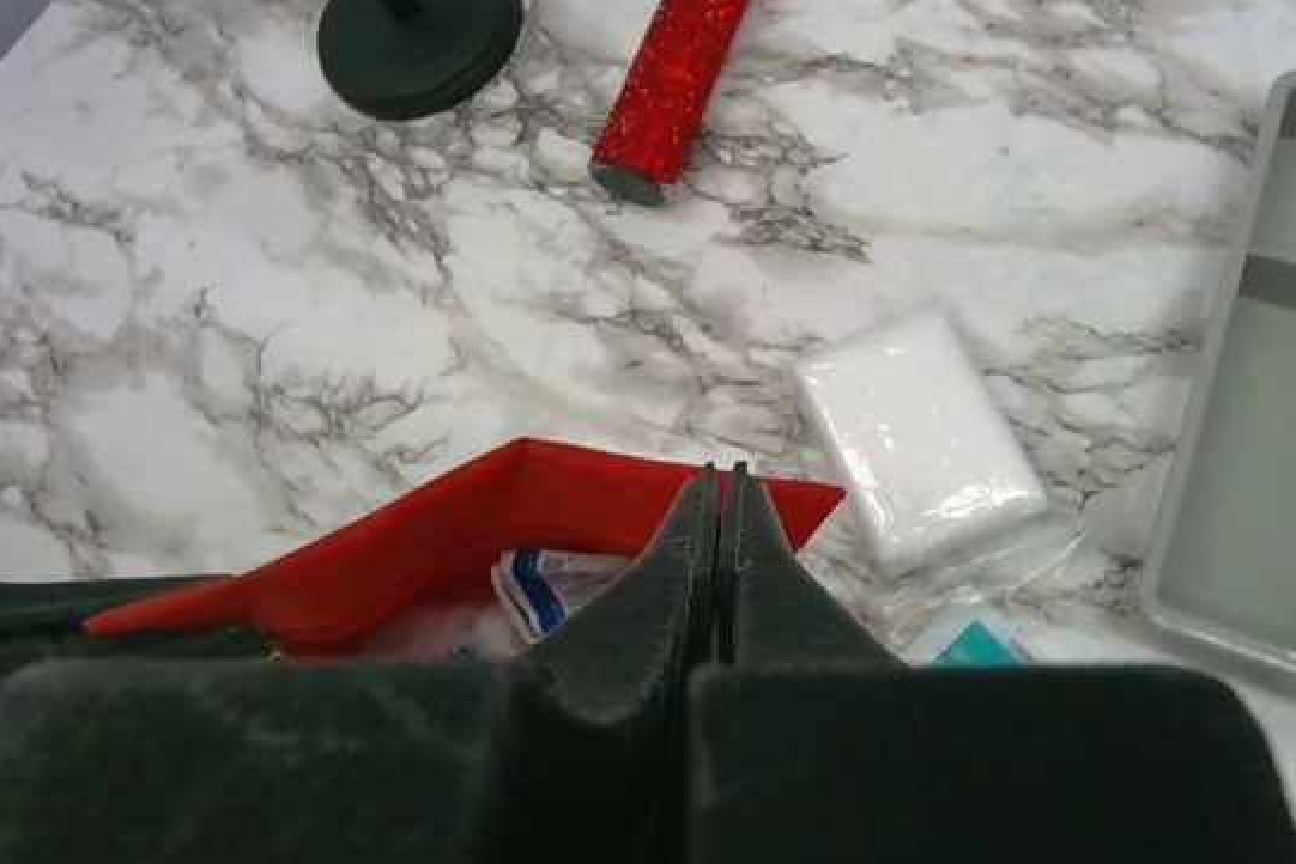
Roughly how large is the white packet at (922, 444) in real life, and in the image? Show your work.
Physical size ≈ 9.4 cm
Opposite edges: (871, 332), (970, 547)
Apparent size = √((970 - 871)² + (547 - 332)²) = 237 px
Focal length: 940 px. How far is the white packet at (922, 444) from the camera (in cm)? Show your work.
Depth = focal length × physical size / apparent size = 940 × 9.4 / 237 = 37.3 cm
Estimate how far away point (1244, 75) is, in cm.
42.0
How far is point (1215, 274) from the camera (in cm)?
38.9
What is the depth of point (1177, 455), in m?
0.333
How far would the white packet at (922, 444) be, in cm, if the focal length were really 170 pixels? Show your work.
Depth = focal length × physical size / apparent size = 170 × 9.4 / 237 = 6.7 cm
